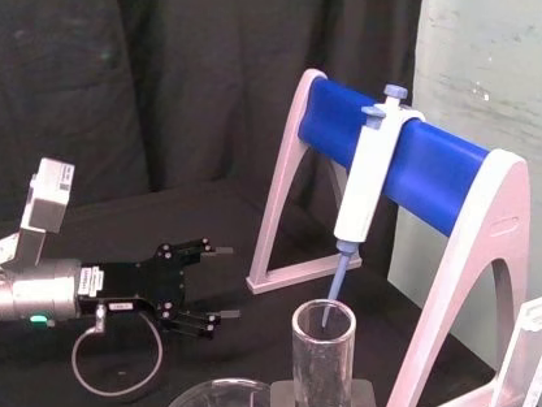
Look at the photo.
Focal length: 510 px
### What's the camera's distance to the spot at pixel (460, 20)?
84.9 cm.

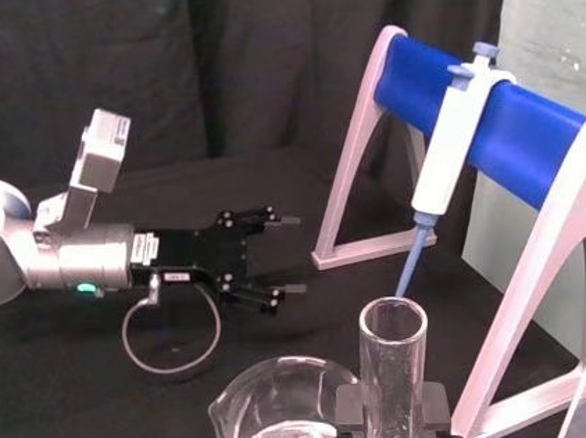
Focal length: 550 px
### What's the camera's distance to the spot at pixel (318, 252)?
66.2 cm.

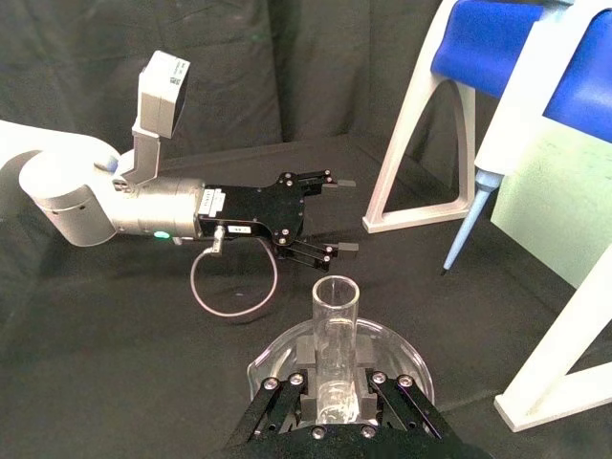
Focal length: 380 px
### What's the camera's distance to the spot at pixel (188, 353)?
36.0 cm.

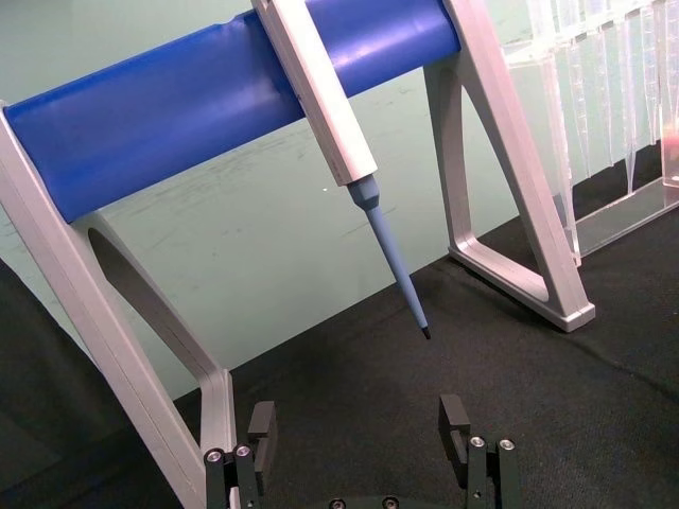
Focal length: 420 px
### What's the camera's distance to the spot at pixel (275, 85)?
24.5 cm.

